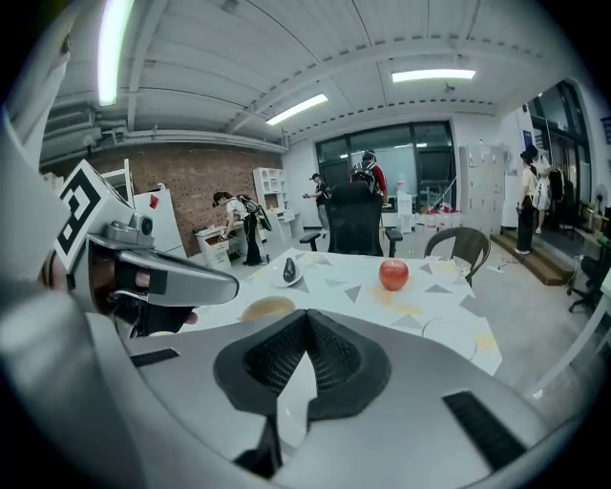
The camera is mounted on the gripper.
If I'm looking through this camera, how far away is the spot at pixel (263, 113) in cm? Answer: 224
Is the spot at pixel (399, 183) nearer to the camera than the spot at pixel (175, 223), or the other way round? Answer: spot at pixel (175, 223)
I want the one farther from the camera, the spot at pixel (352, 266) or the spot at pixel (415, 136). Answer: spot at pixel (415, 136)
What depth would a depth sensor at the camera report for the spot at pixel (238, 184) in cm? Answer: 312
